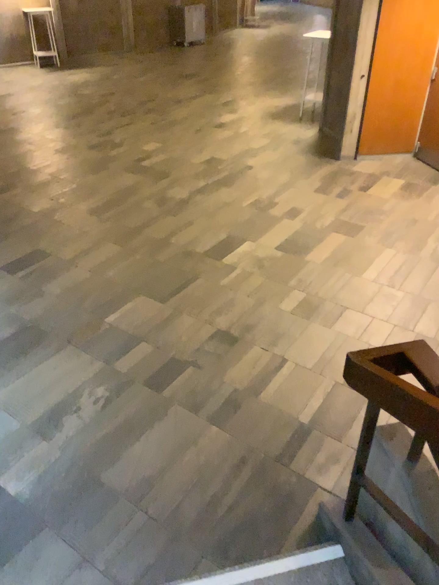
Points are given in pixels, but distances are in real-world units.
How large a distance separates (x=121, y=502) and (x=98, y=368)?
964 millimetres

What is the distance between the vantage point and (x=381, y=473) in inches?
78.1

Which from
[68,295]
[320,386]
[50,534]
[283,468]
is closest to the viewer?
[50,534]

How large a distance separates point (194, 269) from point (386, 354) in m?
2.45

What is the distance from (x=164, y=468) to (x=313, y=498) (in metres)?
0.75

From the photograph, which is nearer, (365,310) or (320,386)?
(320,386)

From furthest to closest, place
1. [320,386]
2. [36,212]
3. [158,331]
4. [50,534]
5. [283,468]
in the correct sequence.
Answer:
[36,212] → [158,331] → [320,386] → [283,468] → [50,534]

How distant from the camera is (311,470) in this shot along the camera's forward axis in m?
2.46

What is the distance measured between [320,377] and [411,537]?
4.86 ft

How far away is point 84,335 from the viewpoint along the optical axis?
131 inches

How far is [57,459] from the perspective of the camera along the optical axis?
2508mm

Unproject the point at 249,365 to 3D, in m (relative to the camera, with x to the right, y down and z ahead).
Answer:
(0.20, 0.51, 3.09)

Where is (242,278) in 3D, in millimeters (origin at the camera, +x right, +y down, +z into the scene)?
(193, -60, 3922)

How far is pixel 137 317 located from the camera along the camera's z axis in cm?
350

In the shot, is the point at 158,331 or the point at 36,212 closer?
the point at 158,331

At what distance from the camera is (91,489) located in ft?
7.77

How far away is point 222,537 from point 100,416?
3.20 feet

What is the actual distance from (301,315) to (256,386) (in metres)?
0.80

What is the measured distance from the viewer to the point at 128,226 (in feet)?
15.3

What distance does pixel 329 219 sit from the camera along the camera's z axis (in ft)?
15.7

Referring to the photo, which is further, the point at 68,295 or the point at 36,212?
the point at 36,212

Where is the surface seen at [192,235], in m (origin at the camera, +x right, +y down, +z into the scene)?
(-0.25, -0.47, 4.50)

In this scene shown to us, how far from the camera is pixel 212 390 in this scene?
292cm
